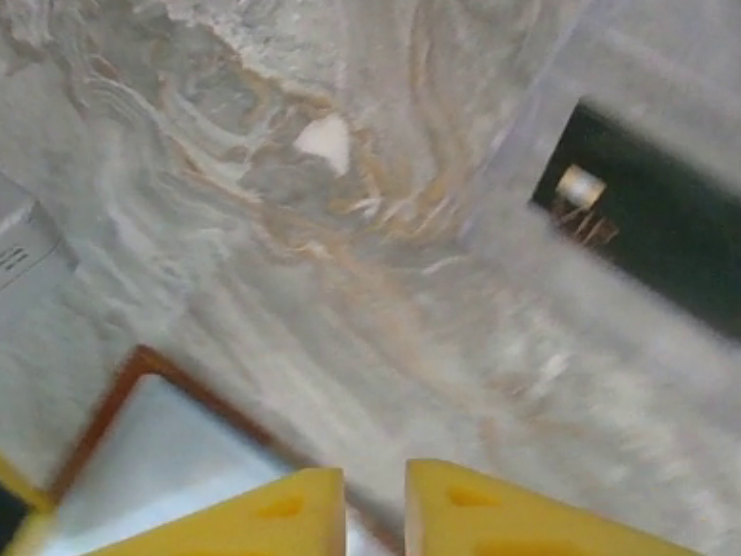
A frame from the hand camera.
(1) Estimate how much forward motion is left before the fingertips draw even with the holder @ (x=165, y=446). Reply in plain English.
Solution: In the gripper's forward direction, the gap from the tips to the holder @ (x=165, y=446) measures 129 mm.
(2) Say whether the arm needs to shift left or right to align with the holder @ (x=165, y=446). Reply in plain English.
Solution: With the gripper as reference, the holder @ (x=165, y=446) sits to the left.
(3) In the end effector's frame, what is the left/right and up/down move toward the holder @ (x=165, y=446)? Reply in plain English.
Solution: Aligning the claw with the holder @ (x=165, y=446) in the gripper's frame takes 70 mm left and 109 mm down.
